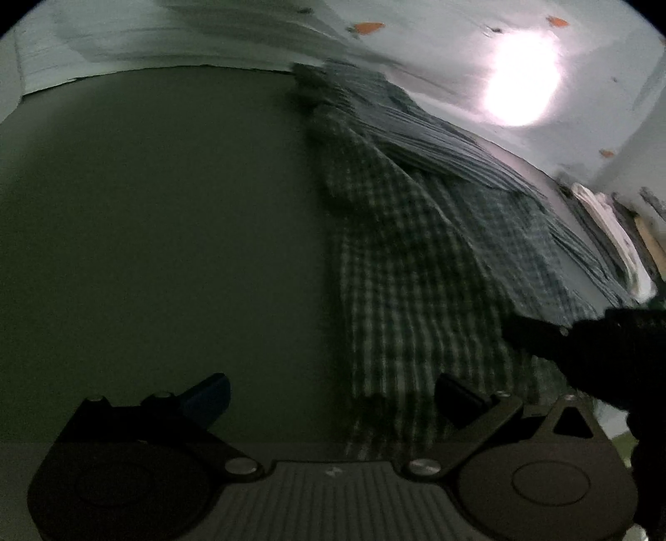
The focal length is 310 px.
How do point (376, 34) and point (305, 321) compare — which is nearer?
point (305, 321)

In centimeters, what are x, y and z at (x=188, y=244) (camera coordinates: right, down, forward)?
(-11.8, -4.5, 23.8)

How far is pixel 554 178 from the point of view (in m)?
0.785

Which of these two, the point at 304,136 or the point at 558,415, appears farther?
the point at 304,136

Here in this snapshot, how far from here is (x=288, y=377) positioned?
20.3 cm

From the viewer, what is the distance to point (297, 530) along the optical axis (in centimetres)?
4.3

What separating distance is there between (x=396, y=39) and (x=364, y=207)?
497mm

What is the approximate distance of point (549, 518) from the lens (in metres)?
0.037

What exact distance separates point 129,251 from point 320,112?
305 mm

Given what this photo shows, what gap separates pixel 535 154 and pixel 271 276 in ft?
2.943

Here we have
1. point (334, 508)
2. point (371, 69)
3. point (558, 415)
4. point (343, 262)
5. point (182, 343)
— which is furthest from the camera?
point (371, 69)

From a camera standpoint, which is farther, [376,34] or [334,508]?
[376,34]

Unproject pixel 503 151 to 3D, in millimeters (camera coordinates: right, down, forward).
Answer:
(458, -394, 695)

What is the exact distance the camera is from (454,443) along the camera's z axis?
69 mm

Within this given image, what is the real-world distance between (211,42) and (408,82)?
0.430 meters

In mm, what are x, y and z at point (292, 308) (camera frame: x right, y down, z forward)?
(-30, 7, 236)

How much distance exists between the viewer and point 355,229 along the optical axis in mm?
295

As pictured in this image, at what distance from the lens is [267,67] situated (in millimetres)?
515

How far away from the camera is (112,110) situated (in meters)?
0.322

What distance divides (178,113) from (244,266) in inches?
11.63

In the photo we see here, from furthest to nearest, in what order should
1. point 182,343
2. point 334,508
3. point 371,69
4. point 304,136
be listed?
point 371,69 > point 304,136 > point 182,343 > point 334,508

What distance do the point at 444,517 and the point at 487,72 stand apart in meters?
0.821

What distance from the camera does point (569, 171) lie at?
752 mm
